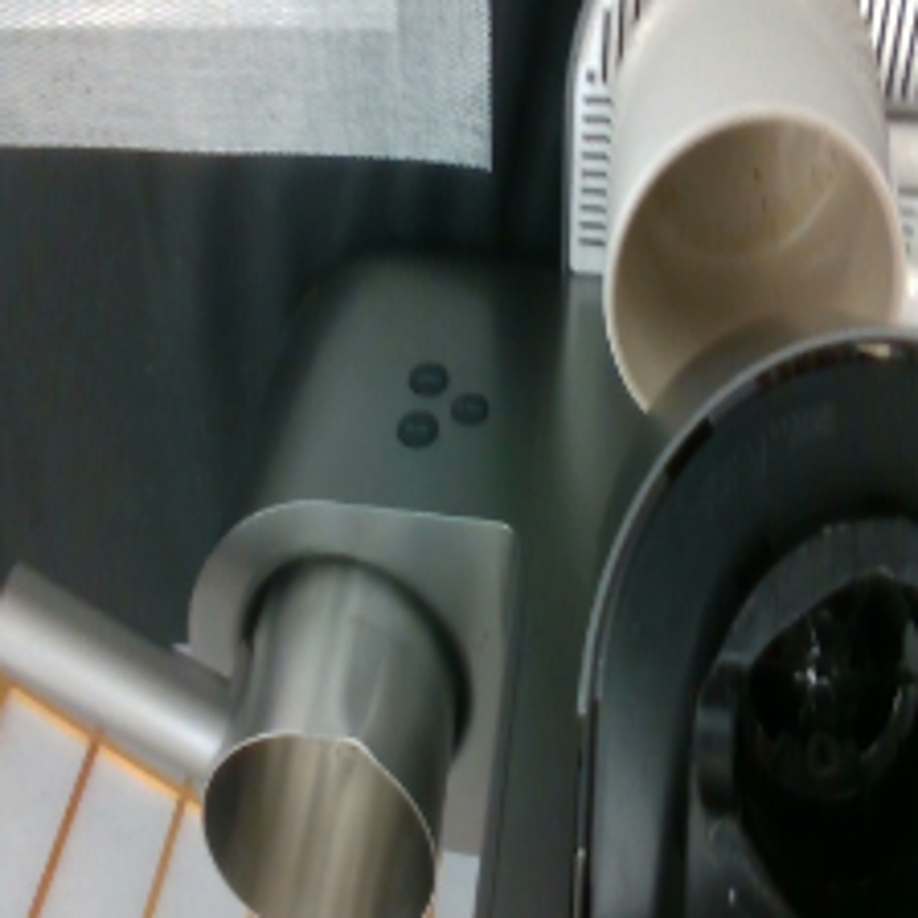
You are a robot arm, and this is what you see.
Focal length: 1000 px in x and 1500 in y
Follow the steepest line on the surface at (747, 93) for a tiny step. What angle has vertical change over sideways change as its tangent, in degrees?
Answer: 85
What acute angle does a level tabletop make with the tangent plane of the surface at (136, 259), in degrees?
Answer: 0
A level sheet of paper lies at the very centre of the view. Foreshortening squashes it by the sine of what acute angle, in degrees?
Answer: 49
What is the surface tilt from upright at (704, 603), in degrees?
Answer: 54
